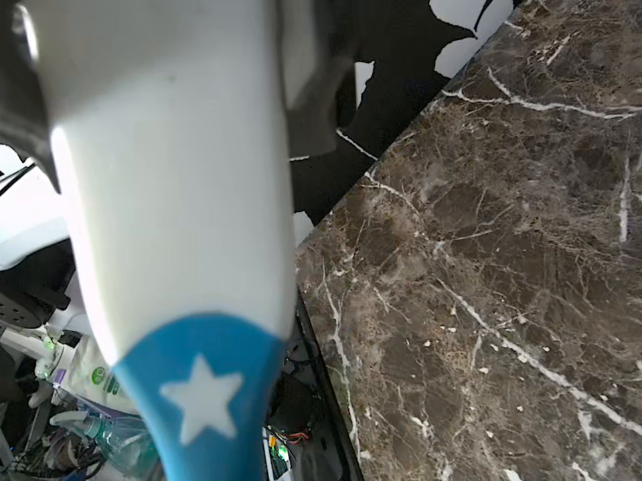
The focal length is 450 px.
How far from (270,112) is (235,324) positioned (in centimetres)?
3.0

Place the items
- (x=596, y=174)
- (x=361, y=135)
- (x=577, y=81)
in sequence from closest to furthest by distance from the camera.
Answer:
(x=596, y=174) → (x=577, y=81) → (x=361, y=135)

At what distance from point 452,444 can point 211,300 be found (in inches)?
17.68

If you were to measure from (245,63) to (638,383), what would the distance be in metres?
0.426

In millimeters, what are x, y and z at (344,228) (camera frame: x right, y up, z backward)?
(30, 19, -737)

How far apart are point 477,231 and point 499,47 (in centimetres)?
28.6

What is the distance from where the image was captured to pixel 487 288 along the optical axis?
1.692ft

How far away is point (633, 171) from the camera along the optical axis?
47.2 centimetres

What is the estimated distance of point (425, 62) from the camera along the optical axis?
744 millimetres

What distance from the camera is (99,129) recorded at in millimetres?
57

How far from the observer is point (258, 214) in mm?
66

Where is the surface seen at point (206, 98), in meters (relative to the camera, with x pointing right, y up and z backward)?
(-0.016, 0.018, -0.059)

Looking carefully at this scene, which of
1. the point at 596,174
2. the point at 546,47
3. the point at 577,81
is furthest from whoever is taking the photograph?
the point at 546,47

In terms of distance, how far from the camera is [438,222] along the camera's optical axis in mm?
606

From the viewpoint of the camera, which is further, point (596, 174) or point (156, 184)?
point (596, 174)

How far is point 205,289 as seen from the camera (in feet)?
0.216

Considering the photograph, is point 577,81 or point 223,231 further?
point 577,81

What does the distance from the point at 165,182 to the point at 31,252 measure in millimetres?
401

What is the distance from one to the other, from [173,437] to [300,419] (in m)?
0.533

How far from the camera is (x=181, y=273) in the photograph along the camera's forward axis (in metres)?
0.065

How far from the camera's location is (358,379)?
0.572 m

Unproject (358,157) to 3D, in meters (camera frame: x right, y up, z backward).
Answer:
(0.057, 0.134, -0.794)

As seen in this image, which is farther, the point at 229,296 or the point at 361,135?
the point at 361,135
